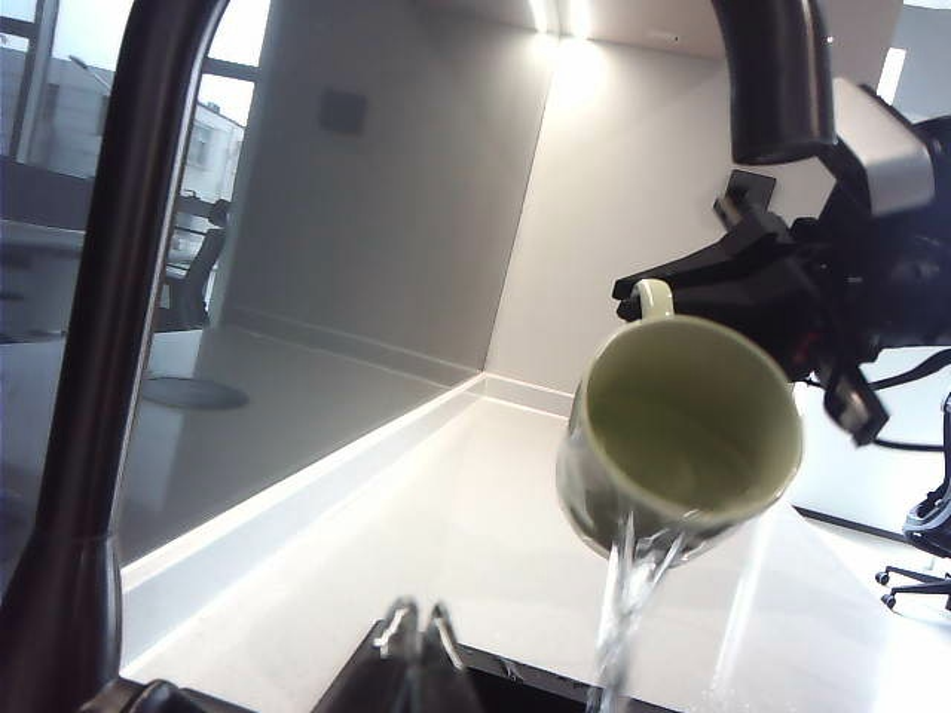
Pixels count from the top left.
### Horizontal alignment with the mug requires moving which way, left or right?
right

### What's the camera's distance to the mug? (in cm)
32.6 centimetres

